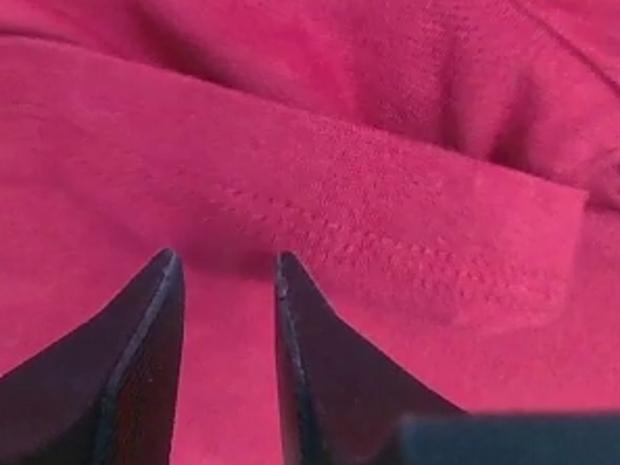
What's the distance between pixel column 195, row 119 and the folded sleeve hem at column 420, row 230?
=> 5.3cm
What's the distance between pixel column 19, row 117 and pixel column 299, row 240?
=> 6.7cm
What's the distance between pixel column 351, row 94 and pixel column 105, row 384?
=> 10.6cm
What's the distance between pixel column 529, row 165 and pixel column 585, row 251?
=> 2.9cm
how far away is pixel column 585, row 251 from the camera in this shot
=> 19.4cm
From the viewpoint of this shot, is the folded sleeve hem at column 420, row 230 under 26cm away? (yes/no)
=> Yes
